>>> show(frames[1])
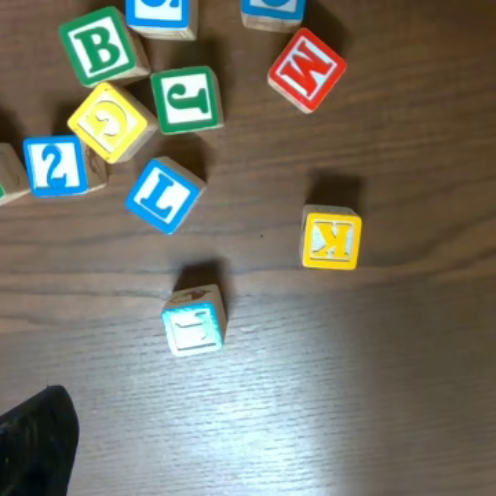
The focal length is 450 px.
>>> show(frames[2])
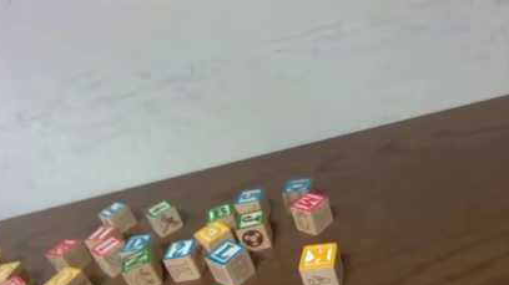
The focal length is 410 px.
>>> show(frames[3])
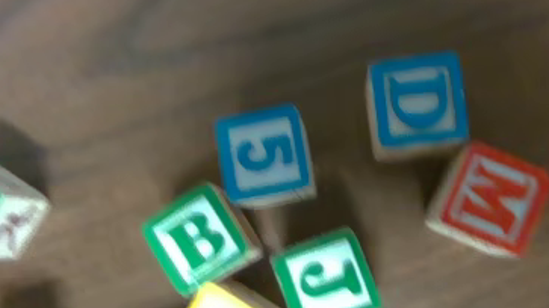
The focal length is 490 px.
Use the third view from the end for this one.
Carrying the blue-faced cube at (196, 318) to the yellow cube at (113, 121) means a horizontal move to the left in the frame.
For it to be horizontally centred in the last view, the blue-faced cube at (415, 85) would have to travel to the left.
